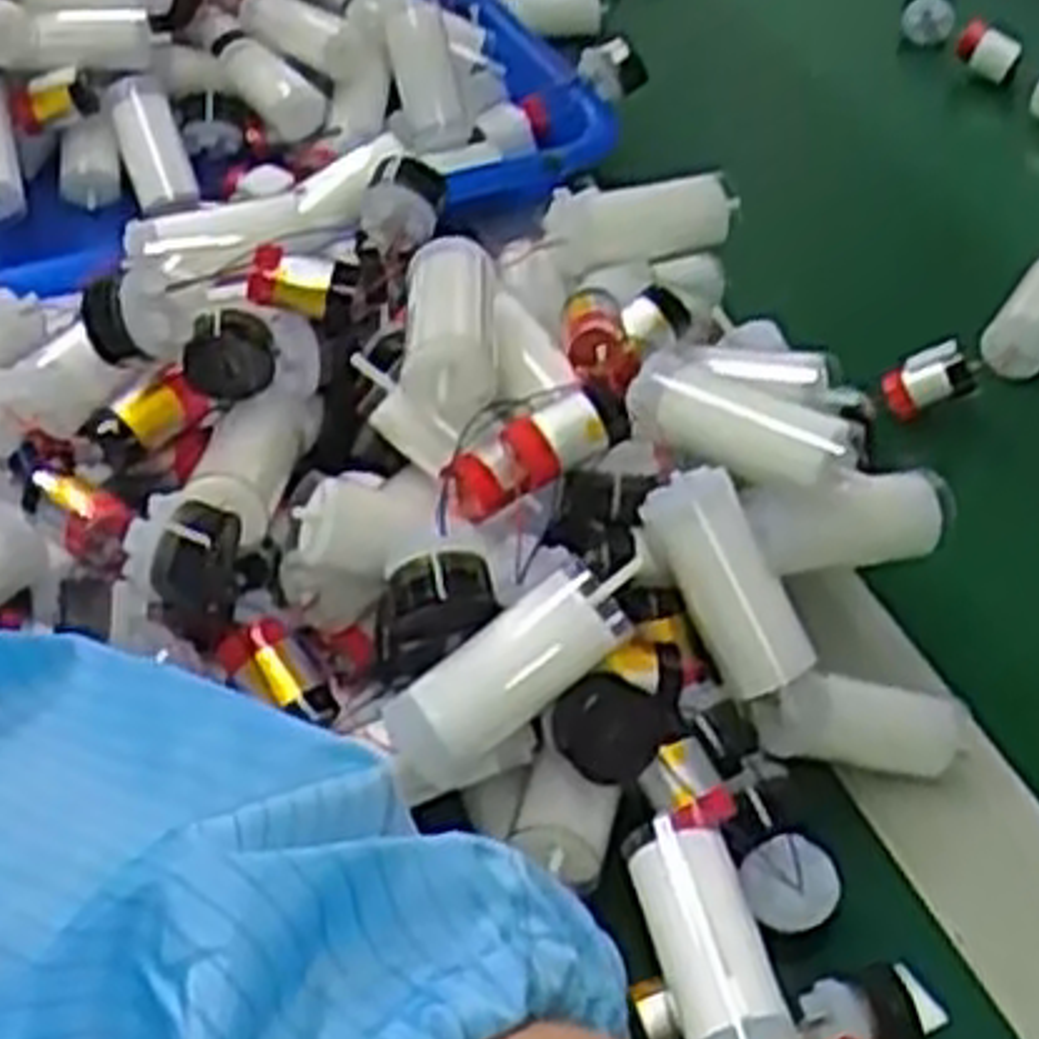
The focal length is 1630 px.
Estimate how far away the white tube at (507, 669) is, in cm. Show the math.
Endpoints: (392, 762), (636, 568)
Real size ~ 6.3 cm
Size in pixels = sqrt((636 - 392)**2 + (762 - 568)**2) = 312 px
Depth = focal length * real size / size in pixels = 1630 * 6.3 / 312 = 32.9 cm
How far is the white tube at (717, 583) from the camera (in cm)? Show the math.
Endpoints: (671, 475), (777, 691)
Real size ~ 5.4 cm
Size in pixels = sqrt((777 - 671)**2 + (691 - 475)**2) = 241 px
Depth = focal length * real size / size in pixels = 1630 * 5.4 / 241 = 36.5 cm
